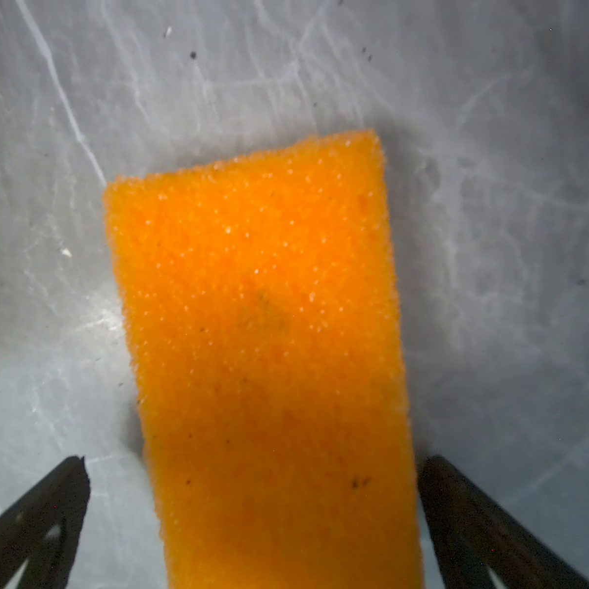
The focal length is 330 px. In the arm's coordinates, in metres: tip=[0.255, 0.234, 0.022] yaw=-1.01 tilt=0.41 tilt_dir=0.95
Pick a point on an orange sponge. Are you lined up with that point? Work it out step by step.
Orange sponge: at (251, 244)
Going straight down, the gripper lands at: (262, 477)
Offset right in the picture ≈ -0.002 m
Offset up in the picture ≈ 0.061 m
Picture right, in the arm's axes = (cos(yaw), sin(yaw)) = (cos(-1.01), sin(-1.01)) = (0.532, -0.847)
Picture up, in the arm's axes = (-sin(yaw), cos(yaw)) = (0.847, 0.532)
Move = offset right · picture right + offset up · picture up = -0.002 · (0.532, -0.847) + 0.061 · (0.847, 0.532) = (0.051, 0.034) m
Target = tip + move = (0.255, 0.234) + (0.051, 0.034) = (0.306, 0.268) m
Distance to move = √(0.051² + 0.034²) = 0.061 m
Lined up (within 0.02 m)? 0.061 ≥ 0.02, so no
